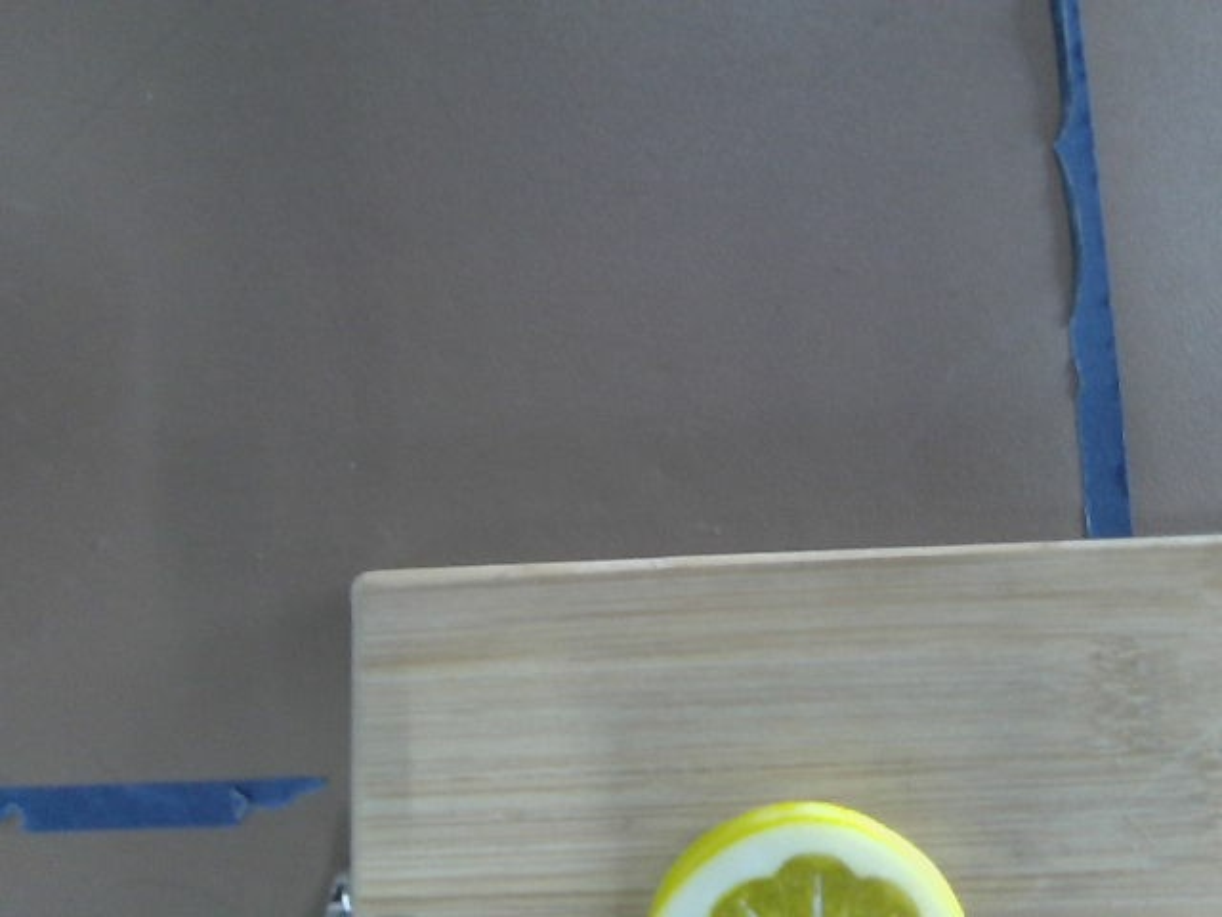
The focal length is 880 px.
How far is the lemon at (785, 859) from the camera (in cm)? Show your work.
Physical size ≈ 4.6 cm
Edge pixels: (678, 859), (928, 859)
Size in pixels = 928 - 678 = 250 px
Distance from the camera = focal length · physical size / size in pixels = 880 · 4.6 / 250 = 16.2 cm
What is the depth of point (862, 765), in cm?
17.8
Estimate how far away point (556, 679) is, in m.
0.18
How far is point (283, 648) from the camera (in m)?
0.20
